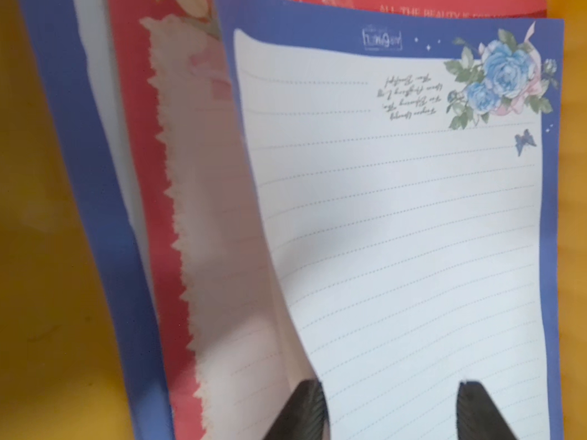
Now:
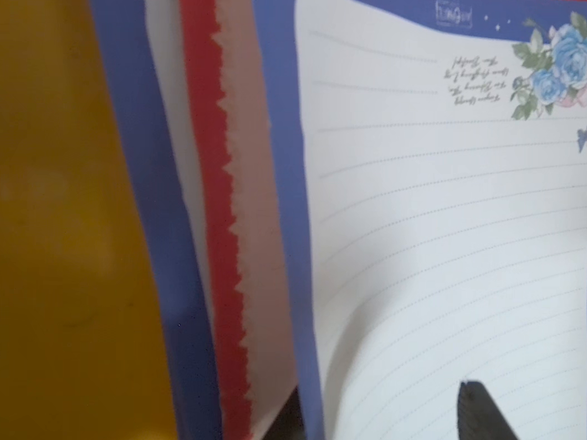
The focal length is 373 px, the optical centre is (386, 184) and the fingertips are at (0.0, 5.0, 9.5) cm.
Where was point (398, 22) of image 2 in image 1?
[323, 55]
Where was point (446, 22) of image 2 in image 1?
[375, 47]
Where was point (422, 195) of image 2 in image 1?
[364, 202]
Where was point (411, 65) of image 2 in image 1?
[342, 89]
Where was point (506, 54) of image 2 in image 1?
[439, 71]
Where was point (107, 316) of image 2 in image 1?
[64, 329]
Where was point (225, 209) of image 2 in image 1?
[167, 228]
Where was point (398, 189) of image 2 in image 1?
[340, 197]
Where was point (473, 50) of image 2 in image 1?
[405, 70]
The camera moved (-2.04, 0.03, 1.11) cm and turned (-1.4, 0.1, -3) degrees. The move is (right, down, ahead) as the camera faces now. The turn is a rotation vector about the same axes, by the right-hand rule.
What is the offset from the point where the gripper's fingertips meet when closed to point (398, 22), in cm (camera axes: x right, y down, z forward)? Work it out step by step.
Match in image 1: (323, 55)
Lens distortion: small
Without the rotation = (323, 55) rotated by (1.4, -0.1, 3) degrees = (329, 41)
Shift in x = 329 - 398 = -69 px
Pixels from centre = 329 - 386 = -57 px
Depth = (focal length · move right - pixels from centre · move ahead) / shift = (373 · (-2.04) - (-57) · 1.11) / (-69) = (-760.92 - (-63.27)) / (-69) = -697.65 / (-69) = 10.1 cm
Right of the camera ≈ 0.3 cm
Down from the camera ≈ -4.1 cm
From the fingertips = (right, down, depth) - fingertips = (0.3, -4.1, 10.1) - (0.0, 5.0, 9.5) = (0.3, -9.1, 0.6) cm
Between the fingers? no
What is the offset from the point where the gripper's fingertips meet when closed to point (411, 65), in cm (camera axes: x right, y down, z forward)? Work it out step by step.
Match in image 1: (342, 89)
Lens distortion: small
Without the rotation = (342, 89) rotated by (1.4, -0.1, 3) degrees = (346, 77)
Shift in x = 346 - 411 = -65 px
Pixels from centre = 346 - 386 = -40 px
Depth = (focal length · move right - pixels from centre · move ahead) / shift = (373 · (-2.04) - (-40) · 1.11) / (-65) = (-760.92 - (-44.4)) / (-65) = -716.52 / (-65) = 11.0 cm
Right of the camera ≈ 0.7 cm
Down from the camera ≈ -3.3 cm
From the fingertips = (right, down, depth) - fingertips = (0.7, -3.3, 11.0) - (0.0, 5.0, 9.5) = (0.7, -8.3, 1.5) cm
Between the fingers? no
